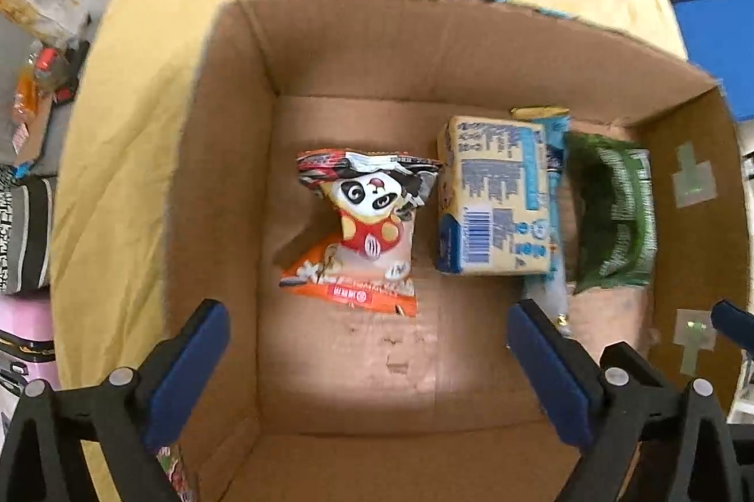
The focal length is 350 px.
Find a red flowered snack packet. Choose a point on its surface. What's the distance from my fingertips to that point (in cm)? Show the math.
Where the fingertips would meet: at (364, 291), depth ~ 13.1 cm
Red flowered snack packet: at (362, 267), depth ~ 17.6 cm
Ahead = object depth - fingertip depth = 17.6 - 13.1 = 4.5 cm
Right of the fingertips ~ -0.1 cm
Down from the fingertips ~ 0.0 cm
Distance = sqrt(ahead**2 + right**2 + down**2) = sqrt(4.5**2 + (-0.1)**2 + 0.0**2) = 4.5 cm
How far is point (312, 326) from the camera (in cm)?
21.5
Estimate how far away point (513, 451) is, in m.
0.167
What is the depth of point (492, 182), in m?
0.191
